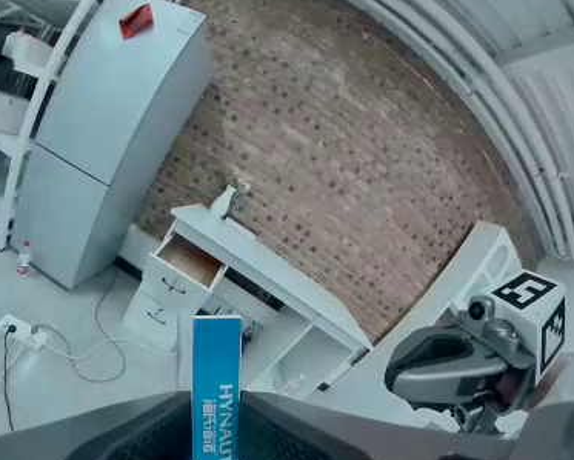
Assess if the grey cabinet at pixel x=106, y=137 is at a larger distance from the camera than the point at x=337, y=359.
no
Assess if the point at x=359, y=246 is at a larger distance from the camera than the box at pixel x=216, y=406.
yes
Assess if the point at x=370, y=237 is at a larger distance from the camera than the point at x=26, y=170.
yes
Assess if the point at x=59, y=85 is at a larger distance from the camera than the point at x=357, y=214.
no
What depth would a depth sensor at the camera report for the point at x=360, y=299? Use feet.
approx. 6.4 feet
